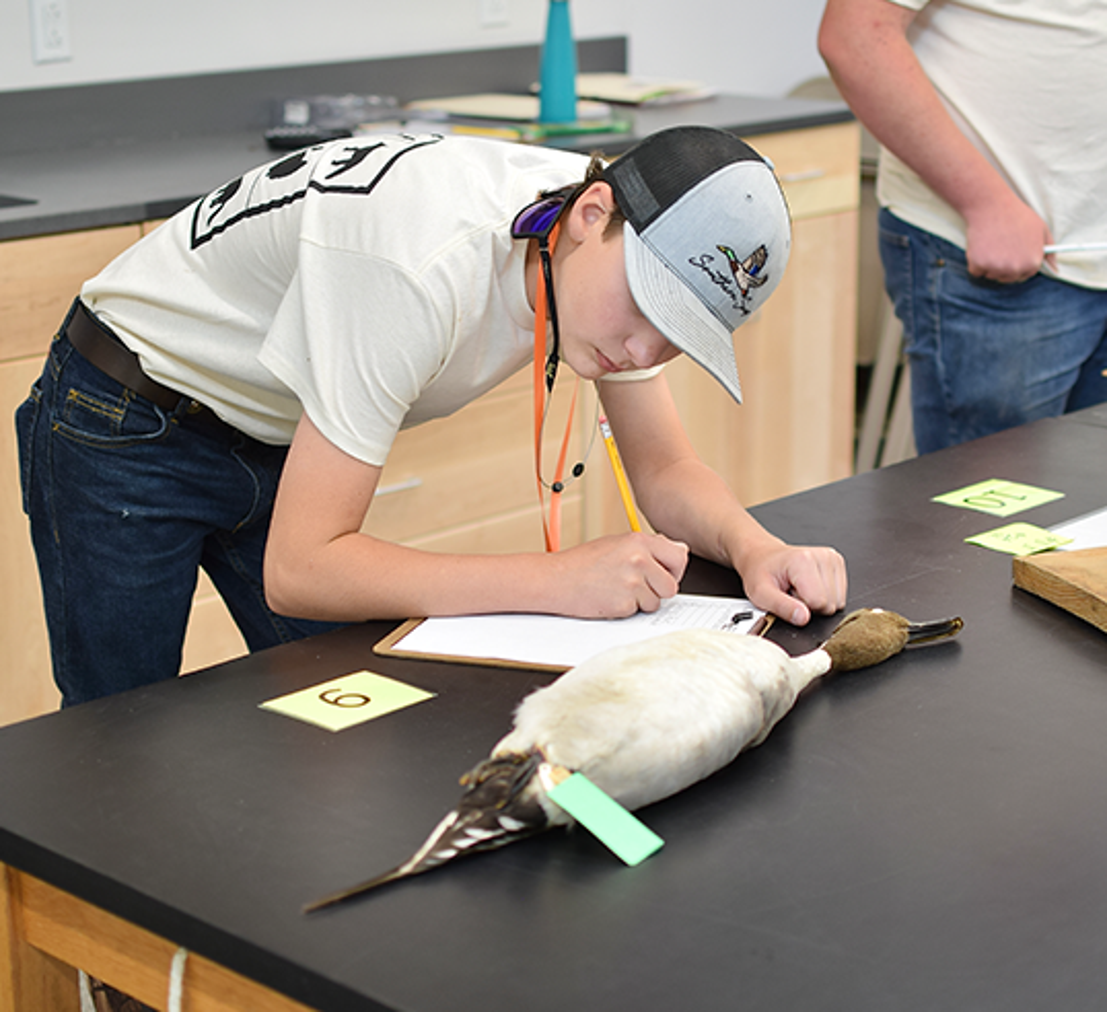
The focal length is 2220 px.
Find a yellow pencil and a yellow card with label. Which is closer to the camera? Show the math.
Yellow pencil: pixel (620, 474), depth ≈ 221.2 cm
Yellow card with label: pixel (348, 700), depth ≈ 180.3 cm
Depths: 180.3 < 221.2
Closer to the camera: yellow card with label
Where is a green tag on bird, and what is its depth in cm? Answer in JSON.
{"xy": [605, 819], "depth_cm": 156.7}
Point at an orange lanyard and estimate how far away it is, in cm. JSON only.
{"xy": [542, 408], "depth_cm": 207.9}
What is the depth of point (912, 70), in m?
2.843
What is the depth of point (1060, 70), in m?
2.836
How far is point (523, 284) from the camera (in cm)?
205.9
